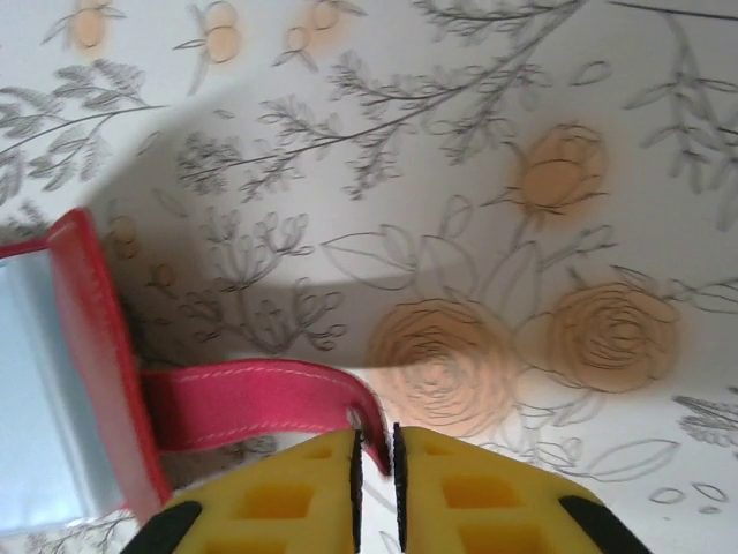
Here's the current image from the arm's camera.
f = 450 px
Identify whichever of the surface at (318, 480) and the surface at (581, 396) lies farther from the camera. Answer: The surface at (581, 396)
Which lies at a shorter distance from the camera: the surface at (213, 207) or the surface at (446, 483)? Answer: The surface at (446, 483)
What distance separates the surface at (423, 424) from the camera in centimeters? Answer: About 12 centimeters
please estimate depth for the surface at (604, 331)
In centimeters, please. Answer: About 10 centimeters
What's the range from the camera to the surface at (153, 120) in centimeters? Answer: About 13 centimeters
